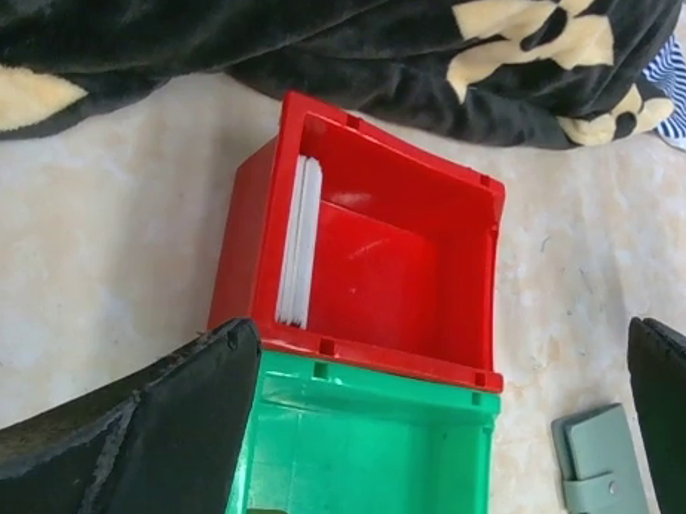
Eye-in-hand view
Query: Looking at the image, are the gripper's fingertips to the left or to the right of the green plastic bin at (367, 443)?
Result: Right
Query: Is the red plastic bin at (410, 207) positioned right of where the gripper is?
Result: No
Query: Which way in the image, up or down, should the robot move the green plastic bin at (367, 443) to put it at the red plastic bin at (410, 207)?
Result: Up
